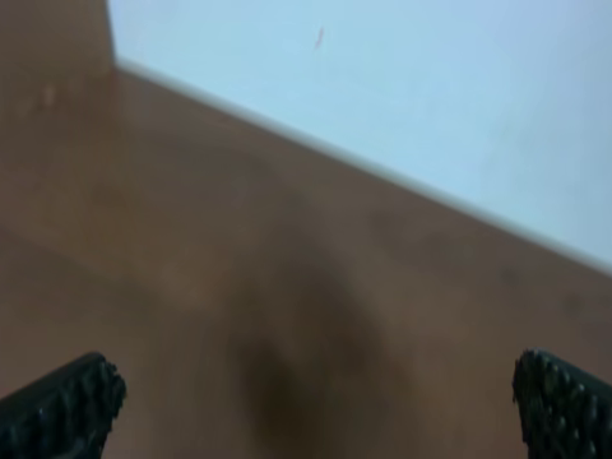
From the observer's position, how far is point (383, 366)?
450 mm

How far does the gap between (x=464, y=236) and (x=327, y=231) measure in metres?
0.212

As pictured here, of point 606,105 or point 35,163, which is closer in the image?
point 606,105

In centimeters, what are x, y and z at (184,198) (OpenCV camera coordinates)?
(-16.2, -4.1, 55.4)

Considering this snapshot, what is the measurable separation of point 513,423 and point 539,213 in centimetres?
31.3

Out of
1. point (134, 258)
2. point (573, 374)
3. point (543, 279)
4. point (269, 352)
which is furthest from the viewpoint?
point (543, 279)

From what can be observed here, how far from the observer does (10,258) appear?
0.452 meters

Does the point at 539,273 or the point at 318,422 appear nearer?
the point at 318,422

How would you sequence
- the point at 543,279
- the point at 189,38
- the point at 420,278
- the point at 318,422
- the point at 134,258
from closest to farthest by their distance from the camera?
the point at 318,422
the point at 134,258
the point at 420,278
the point at 543,279
the point at 189,38

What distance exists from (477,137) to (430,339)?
0.935 feet

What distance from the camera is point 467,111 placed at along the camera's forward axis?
1.801ft

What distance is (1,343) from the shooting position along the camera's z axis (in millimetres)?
394

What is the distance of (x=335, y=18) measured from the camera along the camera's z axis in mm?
535

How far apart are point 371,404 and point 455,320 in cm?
16.1

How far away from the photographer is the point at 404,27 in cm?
51.1

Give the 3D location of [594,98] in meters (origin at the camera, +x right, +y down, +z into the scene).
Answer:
(0.345, -0.156, 0.482)

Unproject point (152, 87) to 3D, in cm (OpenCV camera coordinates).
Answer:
(-25.8, -23.9, 70.0)

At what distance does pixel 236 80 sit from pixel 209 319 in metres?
0.387

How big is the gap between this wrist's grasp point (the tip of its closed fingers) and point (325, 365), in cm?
36.2

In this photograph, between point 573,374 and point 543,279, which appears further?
point 543,279

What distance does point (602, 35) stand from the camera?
0.442 meters

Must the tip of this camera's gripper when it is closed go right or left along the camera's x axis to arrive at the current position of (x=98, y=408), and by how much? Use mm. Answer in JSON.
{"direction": "left", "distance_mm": 46}

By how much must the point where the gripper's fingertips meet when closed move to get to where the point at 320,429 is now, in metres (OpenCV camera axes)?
(0.013, 0.159, 0.302)

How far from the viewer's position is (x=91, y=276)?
0.457 metres

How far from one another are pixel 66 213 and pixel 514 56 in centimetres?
57.0

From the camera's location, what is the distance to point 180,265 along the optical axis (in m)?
0.487

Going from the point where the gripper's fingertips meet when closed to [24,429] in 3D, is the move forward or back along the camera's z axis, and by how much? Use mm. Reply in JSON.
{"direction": "back", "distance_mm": 27}
